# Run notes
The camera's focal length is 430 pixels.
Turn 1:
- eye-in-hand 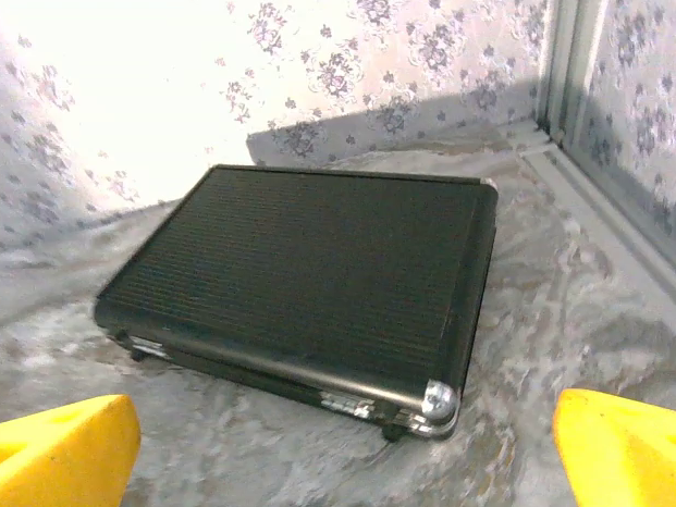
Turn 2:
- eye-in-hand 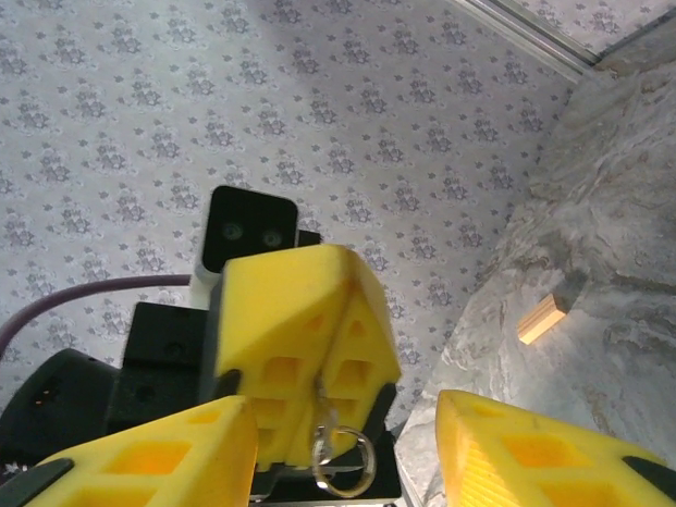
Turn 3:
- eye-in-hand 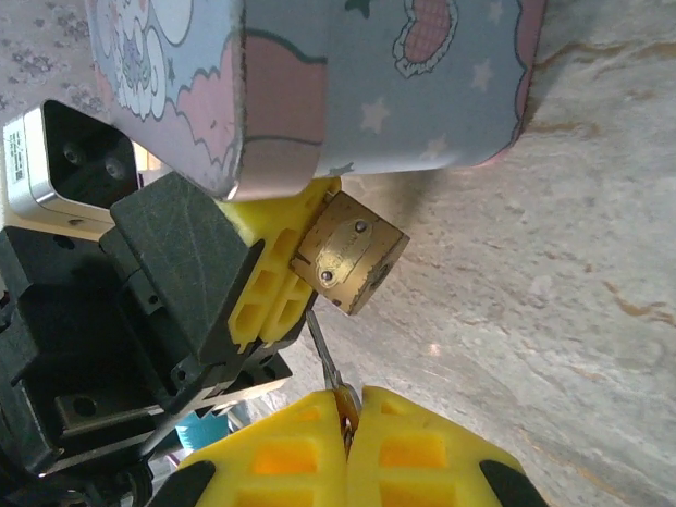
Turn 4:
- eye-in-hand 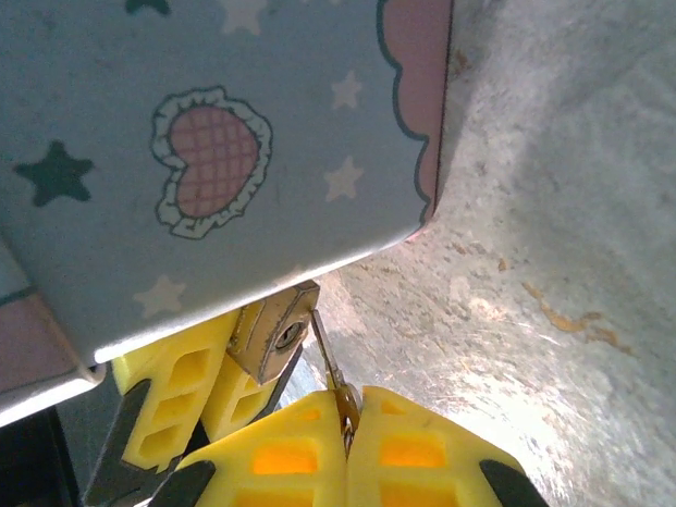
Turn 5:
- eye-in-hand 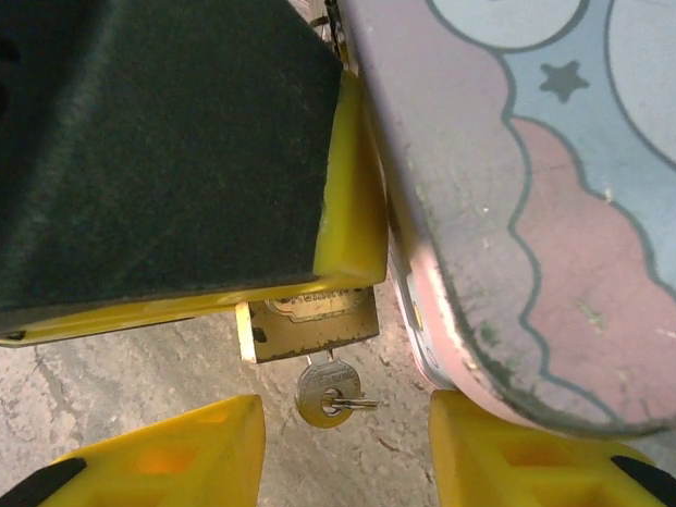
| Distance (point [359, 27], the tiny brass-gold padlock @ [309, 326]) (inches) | 2.1 |
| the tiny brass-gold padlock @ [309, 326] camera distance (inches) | 3.3 |
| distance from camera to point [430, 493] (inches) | 4.1 |
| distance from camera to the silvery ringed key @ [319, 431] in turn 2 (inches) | 4.6 |
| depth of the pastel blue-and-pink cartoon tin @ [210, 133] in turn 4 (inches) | 2.0 |
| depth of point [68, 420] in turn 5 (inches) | 4.6 |
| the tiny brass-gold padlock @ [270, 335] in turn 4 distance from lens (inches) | 4.1 |
